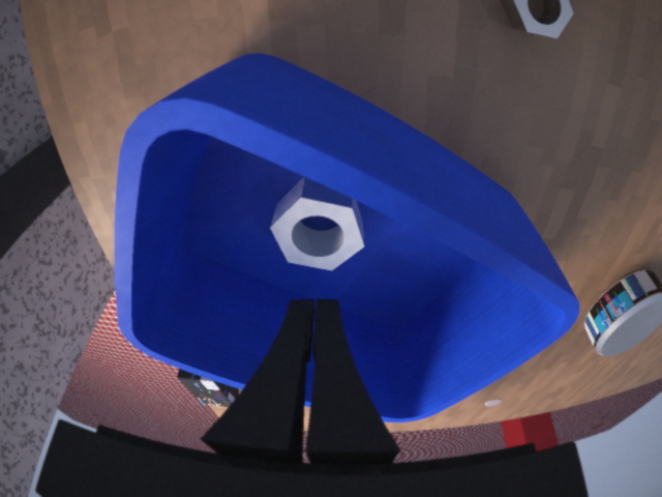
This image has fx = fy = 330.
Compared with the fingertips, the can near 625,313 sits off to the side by 23.0 cm to the right.
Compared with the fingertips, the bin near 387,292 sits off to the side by 4.0 cm to the right.
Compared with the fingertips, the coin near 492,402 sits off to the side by 20.1 cm to the right.
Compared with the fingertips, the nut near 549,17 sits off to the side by 9.4 cm to the right.
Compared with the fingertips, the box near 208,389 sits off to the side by 11.4 cm to the left.
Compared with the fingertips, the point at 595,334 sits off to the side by 22.6 cm to the right.
